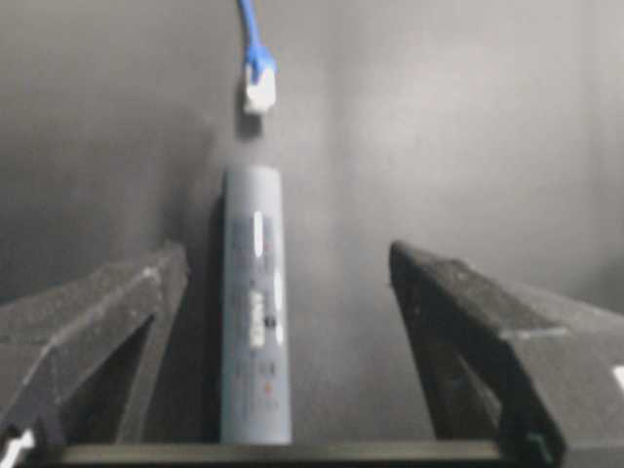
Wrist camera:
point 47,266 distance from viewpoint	19.8 cm
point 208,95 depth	23.1 cm
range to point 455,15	25.9 cm
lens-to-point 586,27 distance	26.5 cm
